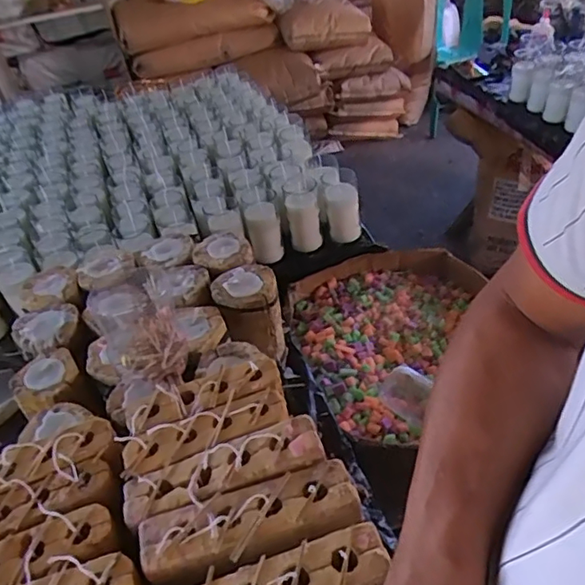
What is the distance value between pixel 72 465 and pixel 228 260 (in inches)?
14.65

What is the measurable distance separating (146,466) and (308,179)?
2.157ft

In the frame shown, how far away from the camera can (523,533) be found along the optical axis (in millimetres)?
292

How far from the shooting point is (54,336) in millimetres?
697

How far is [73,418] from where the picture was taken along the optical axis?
60.0 cm

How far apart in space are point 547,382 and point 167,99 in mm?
1293

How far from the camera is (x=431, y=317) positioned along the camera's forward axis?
3.196 feet

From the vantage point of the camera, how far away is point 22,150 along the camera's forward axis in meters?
1.264

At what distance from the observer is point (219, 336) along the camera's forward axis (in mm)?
684

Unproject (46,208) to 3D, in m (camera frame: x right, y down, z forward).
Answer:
(-0.483, -0.166, 1.040)

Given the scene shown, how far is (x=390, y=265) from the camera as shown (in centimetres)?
107.6

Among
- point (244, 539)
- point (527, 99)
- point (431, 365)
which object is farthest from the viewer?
point (527, 99)

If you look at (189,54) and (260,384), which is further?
(189,54)

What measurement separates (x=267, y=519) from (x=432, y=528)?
154mm

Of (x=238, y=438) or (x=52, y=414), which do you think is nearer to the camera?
(x=238, y=438)

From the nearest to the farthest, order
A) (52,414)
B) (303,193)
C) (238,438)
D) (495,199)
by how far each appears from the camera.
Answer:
1. (238,438)
2. (52,414)
3. (303,193)
4. (495,199)

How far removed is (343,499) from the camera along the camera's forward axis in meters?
0.445

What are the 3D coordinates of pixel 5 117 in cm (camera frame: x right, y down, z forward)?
(-76.4, -46.8, 141.0)

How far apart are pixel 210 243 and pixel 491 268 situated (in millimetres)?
1352

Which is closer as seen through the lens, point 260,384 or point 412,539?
point 412,539

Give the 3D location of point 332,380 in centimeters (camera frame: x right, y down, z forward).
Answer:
(6.4, 14.4, 86.1)

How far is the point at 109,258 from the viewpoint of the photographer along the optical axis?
2.661ft

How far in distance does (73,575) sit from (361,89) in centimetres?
269.0
